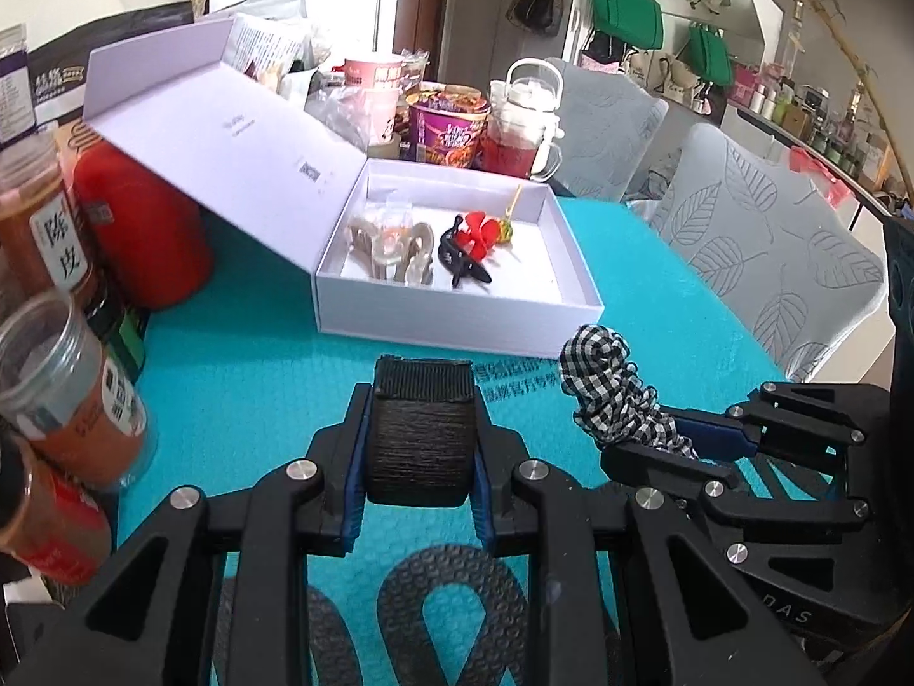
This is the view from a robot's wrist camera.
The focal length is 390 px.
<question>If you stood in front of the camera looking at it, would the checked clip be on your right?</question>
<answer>no</answer>
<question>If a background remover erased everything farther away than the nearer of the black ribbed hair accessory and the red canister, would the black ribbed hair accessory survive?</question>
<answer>yes</answer>
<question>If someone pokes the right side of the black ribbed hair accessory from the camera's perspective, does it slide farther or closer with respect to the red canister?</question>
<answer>closer</answer>
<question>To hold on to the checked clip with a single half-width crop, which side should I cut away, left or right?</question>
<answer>left</answer>
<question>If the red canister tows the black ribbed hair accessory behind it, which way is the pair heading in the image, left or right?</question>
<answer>left</answer>
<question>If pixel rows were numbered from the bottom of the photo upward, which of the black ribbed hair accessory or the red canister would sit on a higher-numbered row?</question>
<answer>the red canister</answer>
